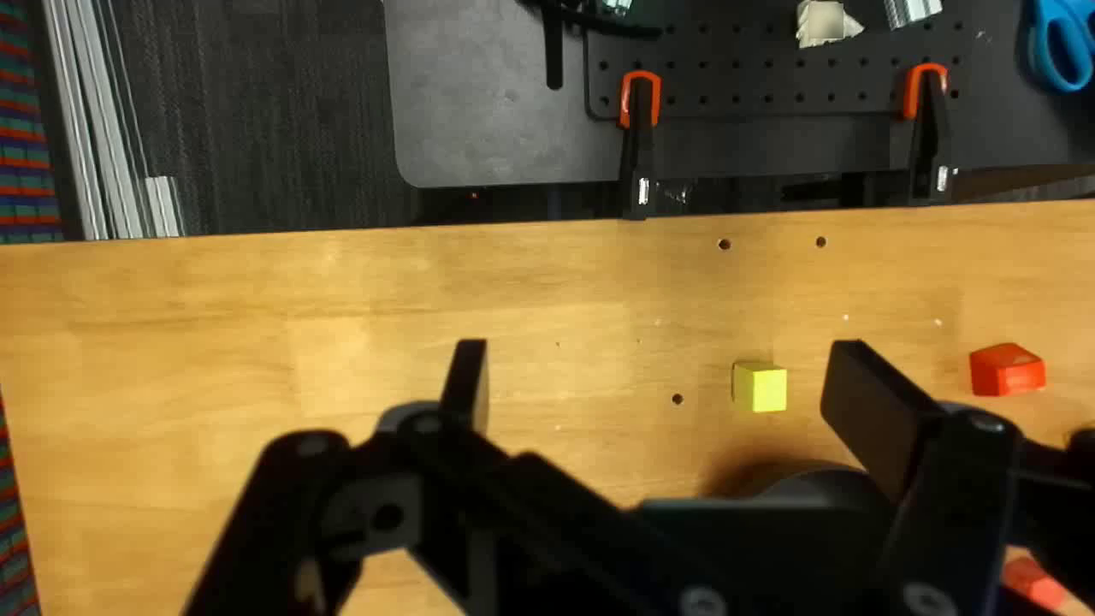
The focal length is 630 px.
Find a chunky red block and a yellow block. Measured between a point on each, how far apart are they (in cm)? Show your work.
Chunky red block: at (1005, 366), depth ≈ 51.3 cm
Yellow block: at (758, 375), depth ≈ 49.4 cm
Gap in the image plane ≈ 20.8 cm
Depth gap = 51.3 - 49.4 = 1.9 cm
Distance = √(gap in the image plane² + depth gap²) = √(20.8² + 1.9²) = 20.9 cm
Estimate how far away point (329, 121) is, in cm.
129.4
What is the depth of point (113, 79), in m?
1.24
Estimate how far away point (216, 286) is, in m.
0.48
